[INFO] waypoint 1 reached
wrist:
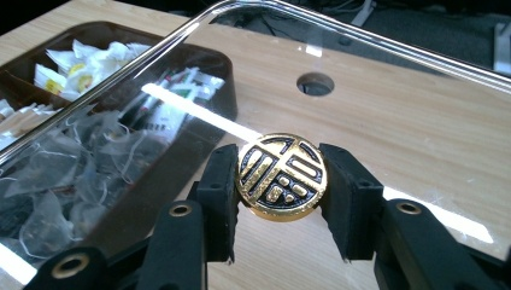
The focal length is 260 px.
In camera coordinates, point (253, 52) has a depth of 402 millimeters.
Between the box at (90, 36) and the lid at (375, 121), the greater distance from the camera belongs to the box.
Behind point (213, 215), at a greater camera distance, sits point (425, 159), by 200 millimeters.
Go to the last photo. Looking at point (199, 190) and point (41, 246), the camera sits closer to point (199, 190).
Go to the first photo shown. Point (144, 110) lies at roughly 266 millimeters from the camera.
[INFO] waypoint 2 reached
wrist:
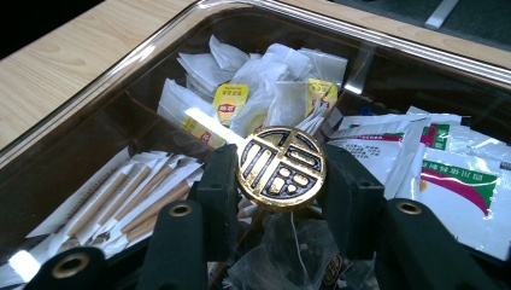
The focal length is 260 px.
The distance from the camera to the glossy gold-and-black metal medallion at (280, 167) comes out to 90 millimeters.
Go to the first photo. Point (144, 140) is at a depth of 229 millimeters.
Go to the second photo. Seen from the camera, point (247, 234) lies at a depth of 127 millimeters.
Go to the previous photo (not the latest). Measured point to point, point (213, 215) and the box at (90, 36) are 397 millimeters apart.
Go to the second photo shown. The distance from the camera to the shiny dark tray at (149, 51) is 195 millimeters.
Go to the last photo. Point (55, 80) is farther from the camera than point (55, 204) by 119 millimeters.
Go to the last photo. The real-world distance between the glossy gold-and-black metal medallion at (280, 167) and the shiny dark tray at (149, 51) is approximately 157 millimeters.
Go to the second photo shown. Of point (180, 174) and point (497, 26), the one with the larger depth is point (497, 26).
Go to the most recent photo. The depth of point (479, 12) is 1363 millimeters.
